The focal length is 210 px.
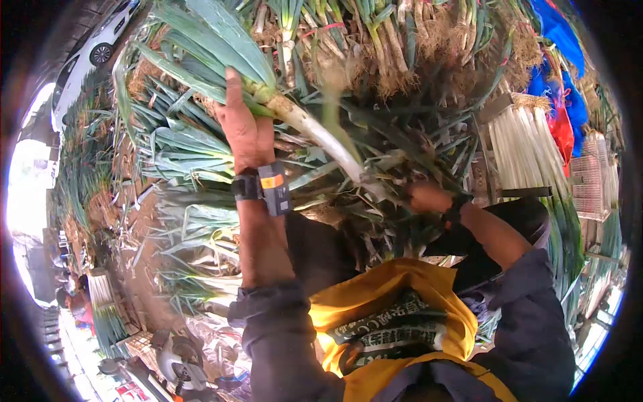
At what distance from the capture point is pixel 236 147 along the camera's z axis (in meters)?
0.27

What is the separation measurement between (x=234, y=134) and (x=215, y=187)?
1.747 feet

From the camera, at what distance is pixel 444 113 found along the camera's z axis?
0.71 metres

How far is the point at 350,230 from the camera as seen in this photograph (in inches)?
27.97

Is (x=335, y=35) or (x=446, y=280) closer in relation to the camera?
(x=446, y=280)

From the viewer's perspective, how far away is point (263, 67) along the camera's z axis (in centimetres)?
25.3

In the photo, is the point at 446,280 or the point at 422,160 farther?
the point at 422,160

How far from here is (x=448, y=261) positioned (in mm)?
727

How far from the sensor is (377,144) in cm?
64.5

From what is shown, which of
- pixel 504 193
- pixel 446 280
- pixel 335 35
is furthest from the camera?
pixel 335 35

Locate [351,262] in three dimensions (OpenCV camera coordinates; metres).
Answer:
(0.102, 0.220, 0.694)

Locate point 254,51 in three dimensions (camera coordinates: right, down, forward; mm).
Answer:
(-98, -213, 230)

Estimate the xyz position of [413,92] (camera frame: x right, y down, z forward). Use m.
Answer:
(0.313, -0.365, 0.594)

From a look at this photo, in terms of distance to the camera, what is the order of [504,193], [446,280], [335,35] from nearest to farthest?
[446,280], [504,193], [335,35]

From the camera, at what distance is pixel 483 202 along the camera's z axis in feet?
2.30

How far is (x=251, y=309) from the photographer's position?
9.30 inches

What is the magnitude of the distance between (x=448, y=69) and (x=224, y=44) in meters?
0.82

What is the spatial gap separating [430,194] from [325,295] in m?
0.32

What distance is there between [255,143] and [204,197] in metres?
0.59

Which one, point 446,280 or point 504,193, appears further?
point 504,193

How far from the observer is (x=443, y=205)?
1.294 feet

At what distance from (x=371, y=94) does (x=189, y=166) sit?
702mm

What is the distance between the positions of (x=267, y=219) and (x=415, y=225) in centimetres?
50.8
